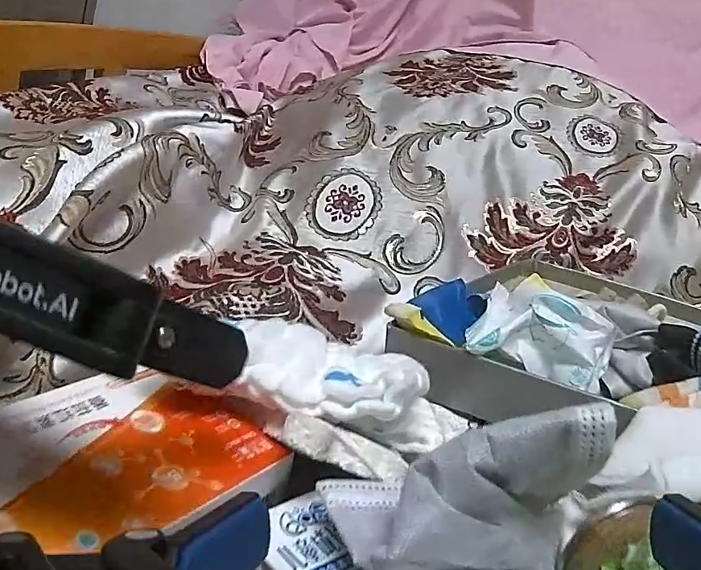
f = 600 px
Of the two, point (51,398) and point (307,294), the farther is point (307,294).
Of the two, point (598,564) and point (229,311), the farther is point (229,311).
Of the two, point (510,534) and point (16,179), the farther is point (16,179).
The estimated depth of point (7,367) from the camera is 256 millimeters.
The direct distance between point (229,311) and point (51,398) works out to 167 millimeters.
